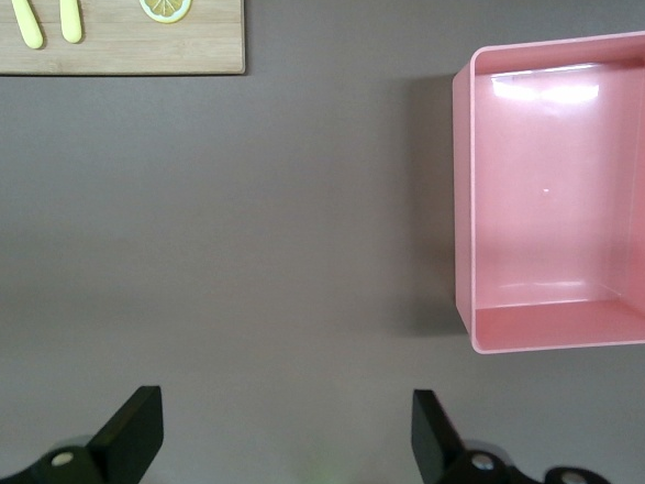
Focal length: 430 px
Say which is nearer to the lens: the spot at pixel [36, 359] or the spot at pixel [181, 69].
The spot at pixel [181, 69]

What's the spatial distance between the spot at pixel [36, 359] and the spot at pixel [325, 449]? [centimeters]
43.1 centimetres

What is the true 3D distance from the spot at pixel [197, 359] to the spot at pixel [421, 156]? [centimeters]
40.2 centimetres

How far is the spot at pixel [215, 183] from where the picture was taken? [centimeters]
53.3 centimetres

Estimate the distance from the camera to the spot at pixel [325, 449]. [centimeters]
61.1 centimetres

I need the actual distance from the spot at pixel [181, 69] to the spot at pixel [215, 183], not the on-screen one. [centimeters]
13.6 centimetres

